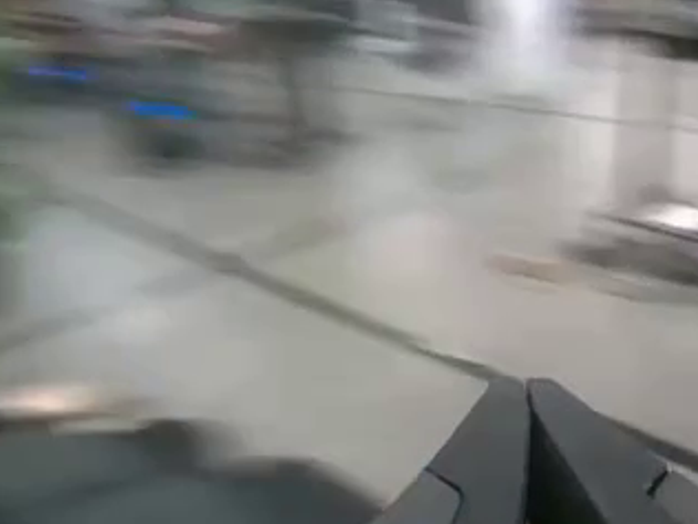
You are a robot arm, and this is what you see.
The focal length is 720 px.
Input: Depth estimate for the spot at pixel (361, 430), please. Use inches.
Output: 83.6 in
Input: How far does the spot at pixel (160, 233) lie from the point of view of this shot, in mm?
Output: 3726 mm
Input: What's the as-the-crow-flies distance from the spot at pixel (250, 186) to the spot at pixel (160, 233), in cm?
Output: 73.7 cm
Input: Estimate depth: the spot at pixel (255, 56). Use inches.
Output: 181.5 in
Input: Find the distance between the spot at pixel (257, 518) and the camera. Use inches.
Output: 23.3 in
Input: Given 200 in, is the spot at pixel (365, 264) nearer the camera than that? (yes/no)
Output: yes
